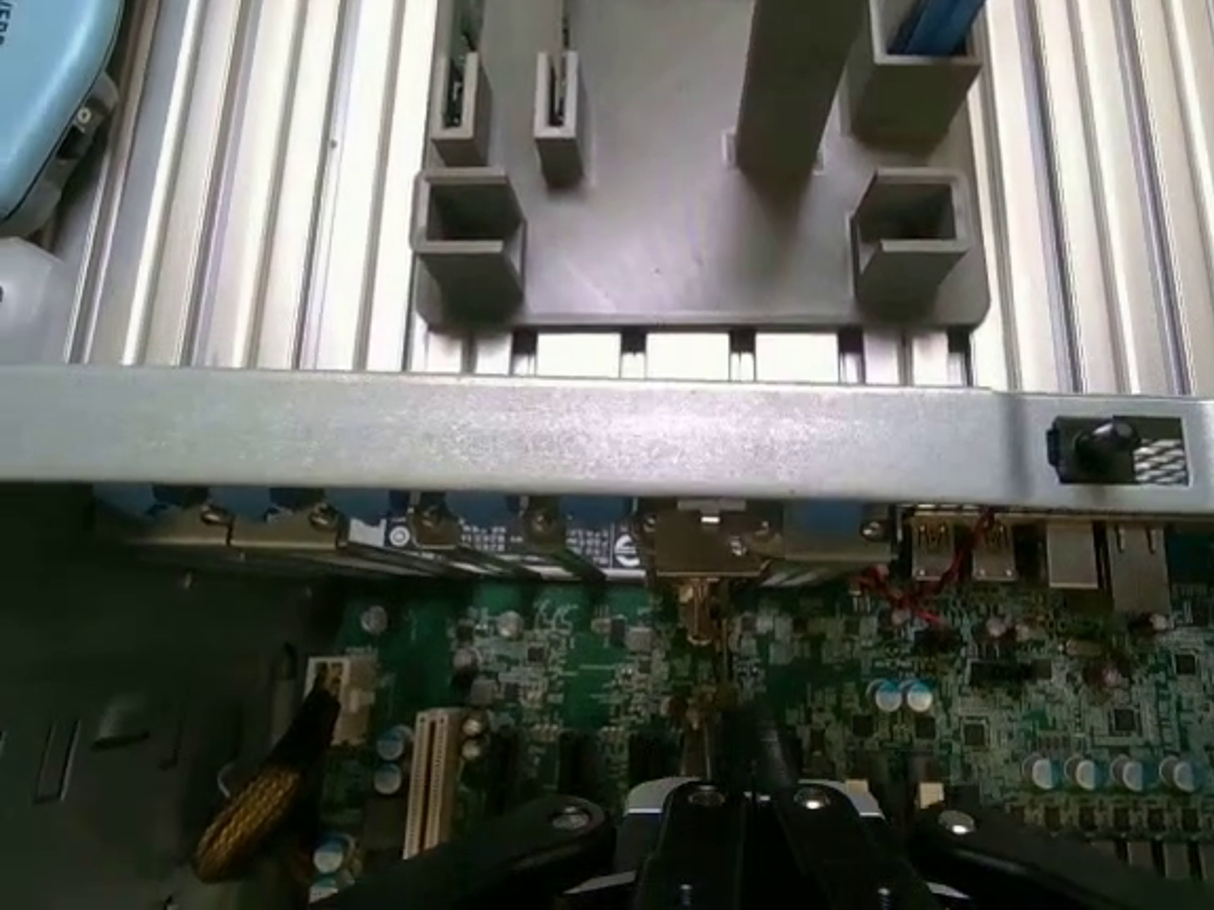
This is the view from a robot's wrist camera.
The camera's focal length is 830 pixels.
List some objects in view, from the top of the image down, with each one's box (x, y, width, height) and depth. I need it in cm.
- blue plastic part: [93, 484, 70, 35], 14.4 cm
- blue plastic part: [209, 488, 65, 34], 14.3 cm
- blue plastic part: [325, 490, 82, 36], 14.4 cm
- blue plastic part: [445, 492, 70, 34], 14.4 cm
- blue plastic part: [559, 496, 74, 32], 14.5 cm
- blue plastic part: [783, 500, 81, 38], 14.8 cm

